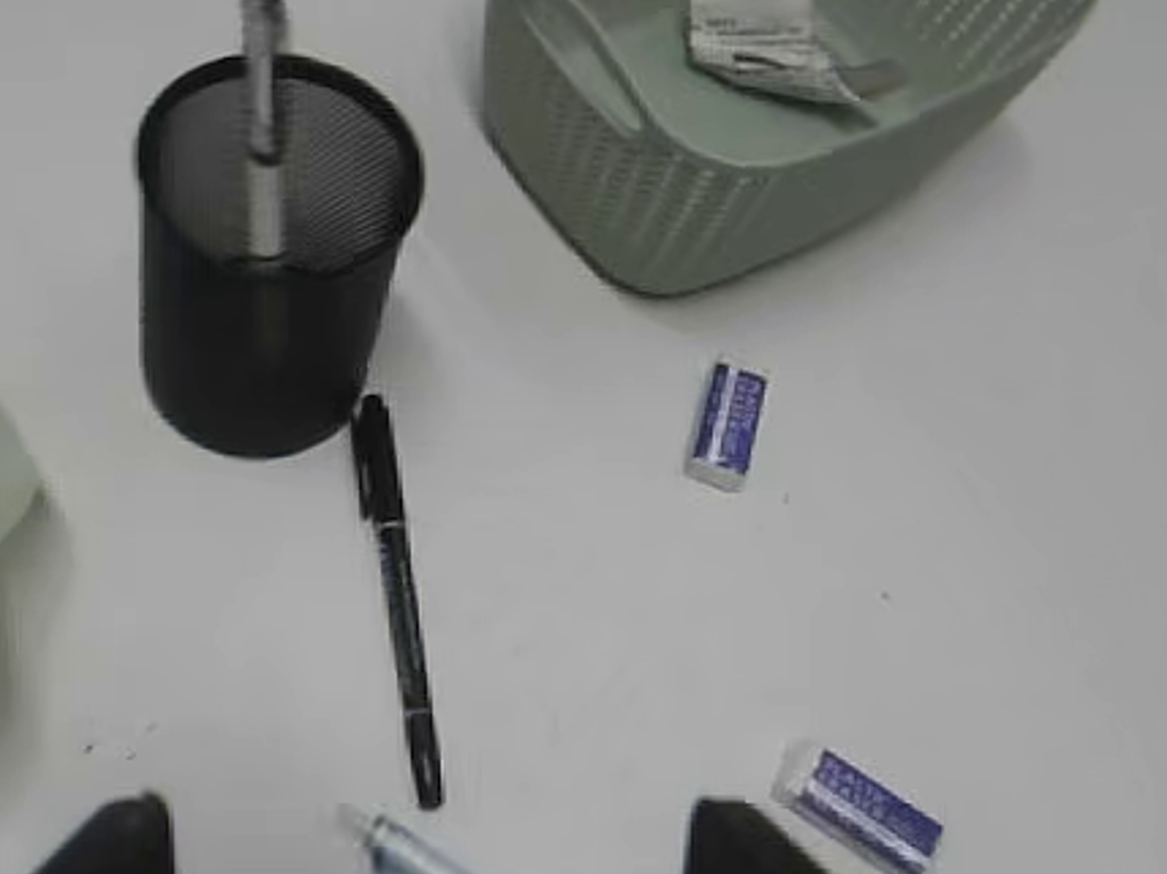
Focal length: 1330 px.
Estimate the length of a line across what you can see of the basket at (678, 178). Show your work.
True span ≈ 17.1 cm
Edge pixels: (485, 114), (996, 114)
Span in pixels = 996 − 485 = 511 px
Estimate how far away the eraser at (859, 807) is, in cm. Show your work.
True span ≈ 1.9 cm
Edge pixels: (840, 838), (875, 783)
Span in pixels = √((875 − 840)² + (838 − 783)²) = 65 px
Distance from the camera = focal length × true span / span in pixels = 1330 × 1.9 / 65 = 38.9 cm
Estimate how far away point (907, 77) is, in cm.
53.2
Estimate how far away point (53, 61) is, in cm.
49.0
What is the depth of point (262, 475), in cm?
42.9
